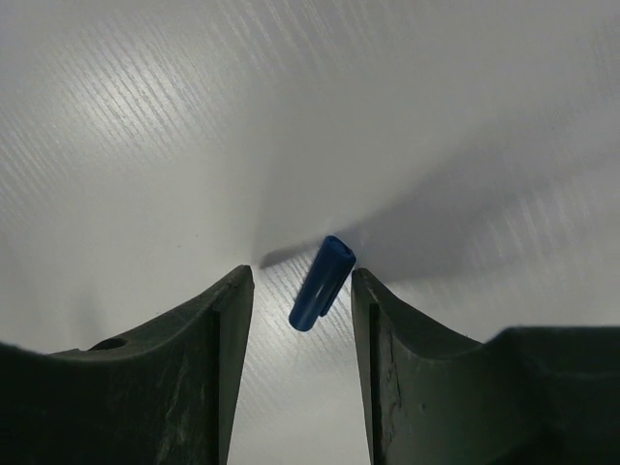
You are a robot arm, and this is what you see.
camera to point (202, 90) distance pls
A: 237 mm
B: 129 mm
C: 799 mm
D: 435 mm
B: 129 mm
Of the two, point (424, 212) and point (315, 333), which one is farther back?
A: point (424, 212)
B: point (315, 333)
B: point (315, 333)
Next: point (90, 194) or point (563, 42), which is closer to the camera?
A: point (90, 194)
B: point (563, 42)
B: point (563, 42)
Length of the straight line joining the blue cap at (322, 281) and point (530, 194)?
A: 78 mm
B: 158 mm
A: 78 mm
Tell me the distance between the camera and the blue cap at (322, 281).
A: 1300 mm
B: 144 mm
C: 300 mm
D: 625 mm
B: 144 mm
